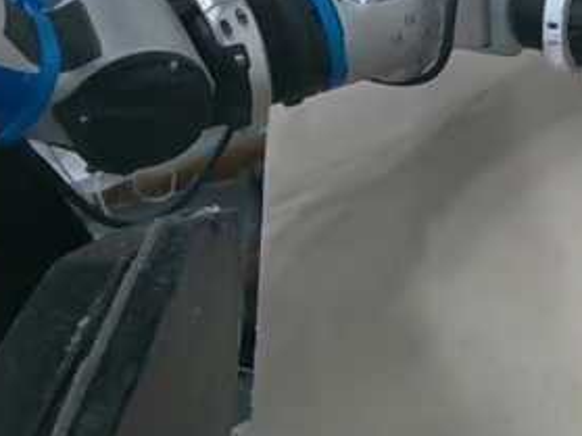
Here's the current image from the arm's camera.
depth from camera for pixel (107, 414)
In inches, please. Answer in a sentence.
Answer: From where the picture was taken, pixel (107, 414) is about 2.5 in away.
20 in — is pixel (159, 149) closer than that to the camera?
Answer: yes
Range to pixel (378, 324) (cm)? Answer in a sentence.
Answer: Pixel (378, 324) sits 32.0 cm from the camera.
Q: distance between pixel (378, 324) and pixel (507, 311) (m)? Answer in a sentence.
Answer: The vector from pixel (378, 324) to pixel (507, 311) has a length of 0.052 m.
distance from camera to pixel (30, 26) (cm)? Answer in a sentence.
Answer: The range from the camera to pixel (30, 26) is 34.1 cm.
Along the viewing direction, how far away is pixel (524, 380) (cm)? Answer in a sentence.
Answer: From the lens, pixel (524, 380) is about 26.6 cm away.
